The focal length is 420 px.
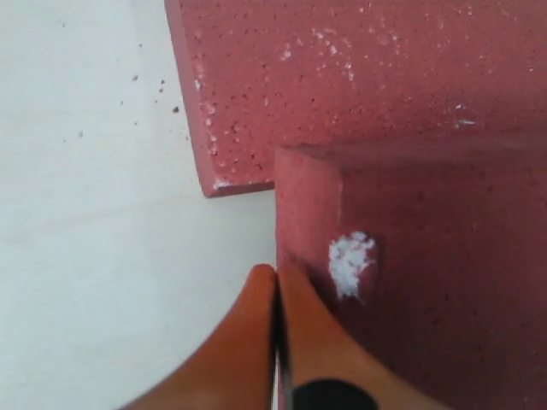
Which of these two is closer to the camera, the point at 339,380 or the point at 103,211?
the point at 339,380

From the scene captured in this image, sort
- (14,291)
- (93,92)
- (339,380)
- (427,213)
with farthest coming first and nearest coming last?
1. (93,92)
2. (14,291)
3. (427,213)
4. (339,380)

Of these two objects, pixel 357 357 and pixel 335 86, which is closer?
pixel 357 357

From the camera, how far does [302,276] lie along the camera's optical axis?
4.16 inches

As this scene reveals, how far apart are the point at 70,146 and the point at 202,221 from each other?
73 mm

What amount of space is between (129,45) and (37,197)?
0.292 feet

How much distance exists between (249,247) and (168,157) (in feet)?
0.21

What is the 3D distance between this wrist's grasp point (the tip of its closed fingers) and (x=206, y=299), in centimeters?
10.3

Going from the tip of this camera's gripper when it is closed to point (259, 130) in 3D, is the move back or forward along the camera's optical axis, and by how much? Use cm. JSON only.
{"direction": "forward", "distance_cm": 6.3}

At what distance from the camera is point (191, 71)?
183 millimetres

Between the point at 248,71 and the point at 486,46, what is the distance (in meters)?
0.14

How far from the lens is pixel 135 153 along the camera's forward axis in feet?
0.70

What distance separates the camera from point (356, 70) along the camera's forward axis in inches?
7.95

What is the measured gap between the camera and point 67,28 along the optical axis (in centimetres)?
21.2

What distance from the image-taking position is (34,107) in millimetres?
202

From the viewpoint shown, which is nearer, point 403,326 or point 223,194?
point 403,326

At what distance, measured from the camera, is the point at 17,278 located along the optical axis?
190mm

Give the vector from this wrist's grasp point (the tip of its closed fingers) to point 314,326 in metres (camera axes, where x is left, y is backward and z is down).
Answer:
(-0.007, 0.037, -0.004)

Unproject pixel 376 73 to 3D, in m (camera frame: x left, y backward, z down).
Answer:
(-0.051, -0.205, -0.054)

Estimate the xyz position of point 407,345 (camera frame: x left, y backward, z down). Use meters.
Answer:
(-0.036, -0.113, 0.043)

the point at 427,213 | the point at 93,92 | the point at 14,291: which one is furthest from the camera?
the point at 93,92

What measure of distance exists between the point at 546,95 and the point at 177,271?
22.3cm

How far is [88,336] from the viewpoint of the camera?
0.20 m

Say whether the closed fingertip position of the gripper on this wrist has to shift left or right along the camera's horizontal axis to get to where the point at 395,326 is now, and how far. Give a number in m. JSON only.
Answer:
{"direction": "right", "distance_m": 0.031}

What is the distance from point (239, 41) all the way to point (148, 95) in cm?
6.2

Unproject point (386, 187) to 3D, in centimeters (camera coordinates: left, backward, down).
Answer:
(-2.8, -10.3, 0.0)

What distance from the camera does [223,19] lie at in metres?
0.18
